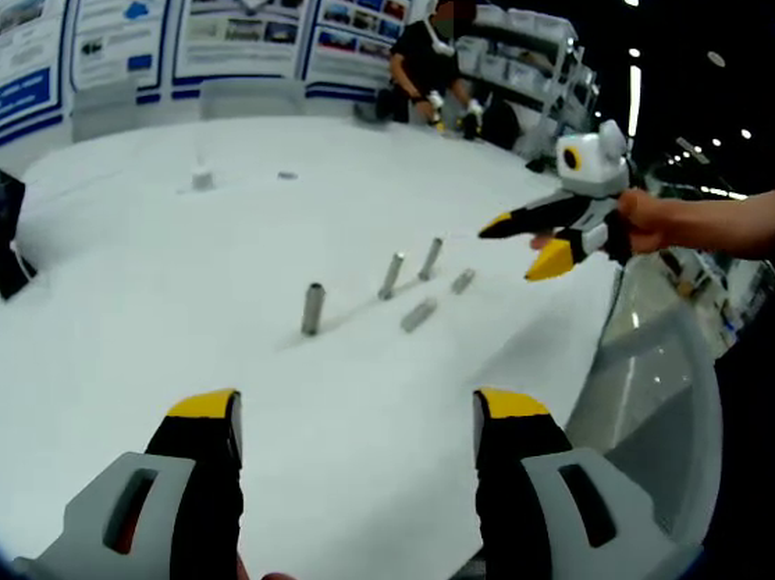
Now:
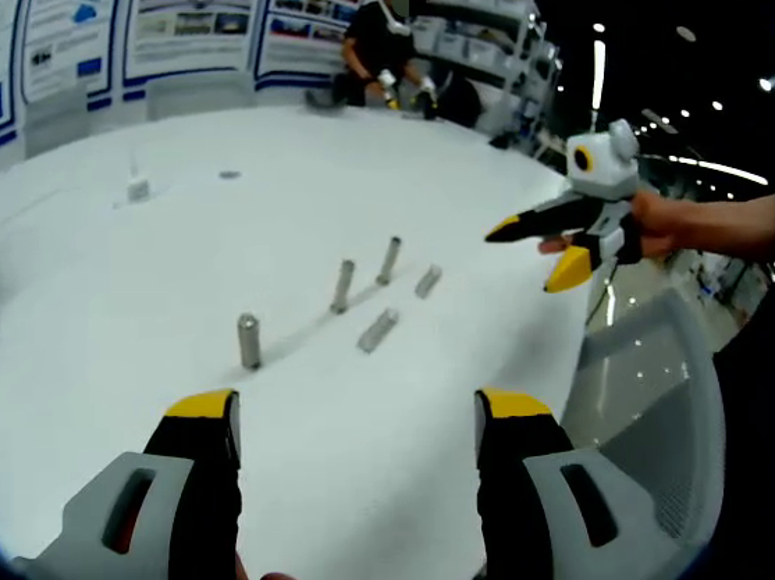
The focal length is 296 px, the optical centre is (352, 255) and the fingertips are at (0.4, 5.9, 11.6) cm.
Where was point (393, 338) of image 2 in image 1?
[430, 324]
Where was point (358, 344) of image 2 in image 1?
[401, 325]
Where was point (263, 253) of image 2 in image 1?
[321, 244]
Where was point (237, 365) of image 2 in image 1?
[296, 329]
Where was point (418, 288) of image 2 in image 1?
[454, 285]
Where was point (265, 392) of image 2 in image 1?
[318, 356]
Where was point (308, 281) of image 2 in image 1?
[359, 270]
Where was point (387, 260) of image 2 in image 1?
[429, 258]
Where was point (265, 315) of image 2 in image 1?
[328, 287]
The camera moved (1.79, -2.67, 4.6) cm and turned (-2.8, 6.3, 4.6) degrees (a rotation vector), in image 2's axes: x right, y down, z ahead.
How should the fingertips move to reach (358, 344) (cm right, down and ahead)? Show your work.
Match in image 1: (401, 325)
Lens distortion: small
Corrected for the turn = (401, 325) rotated by (2.8, -6.3, -4.6) degrees = (372, 306)
Disparity in y = 306 - 344 = -38 px
Pixels from centre = 306 - 255 = 51 px
Depth = (focal length × move down - pixels from centre × move ahead) / disparity = (296 × (-2.67) - 51 × 4.6) / (-38) = (-790.32 - 234.6) / (-38) = -1024.92 / (-38) = 27.0 cm
Right of the camera ≈ 0.6 cm
Down from the camera ≈ 8.4 cm
Offset = (right, down, depth) - fingertips = (0.6, 8.4, 27.0) - (0.4, 5.9, 11.6) = (0.2, 2.5, 15.4) cm
Between the fingers? no
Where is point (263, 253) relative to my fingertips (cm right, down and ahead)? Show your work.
Match in image 1: (321, 244)
Lens distortion: too large to triangulate
Depth ≈ 33.5 cm
Right of the camera ≈ -10.3 cm
Down from the camera ≈ -0.3 cm
Offset = (right, down, depth) - fingertips = (-10.3, -0.3, 33.5) - (0.4, 5.9, 11.6) = (-10.7, -6.2, 21.9) cm
Between the fingers? no
